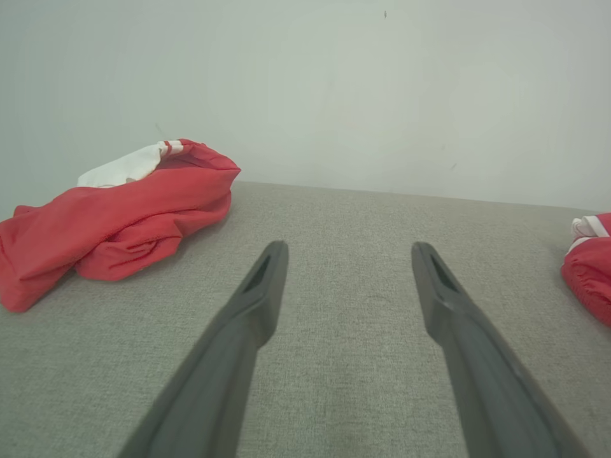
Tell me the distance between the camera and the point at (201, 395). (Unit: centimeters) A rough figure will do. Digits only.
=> 6
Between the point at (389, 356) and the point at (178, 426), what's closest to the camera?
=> point at (178, 426)
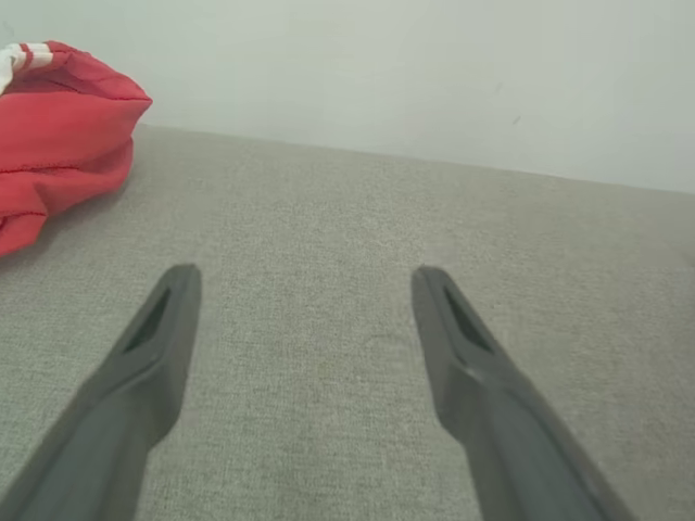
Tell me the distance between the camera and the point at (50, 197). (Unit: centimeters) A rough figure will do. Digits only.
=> 25
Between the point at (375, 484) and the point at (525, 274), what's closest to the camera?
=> point at (375, 484)
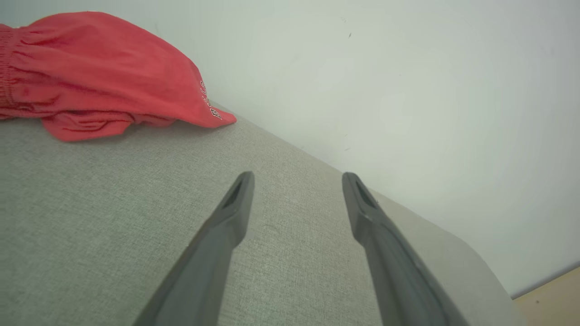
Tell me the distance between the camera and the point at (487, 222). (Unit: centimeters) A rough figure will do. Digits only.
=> 79
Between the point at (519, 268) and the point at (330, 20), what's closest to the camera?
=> point at (330, 20)
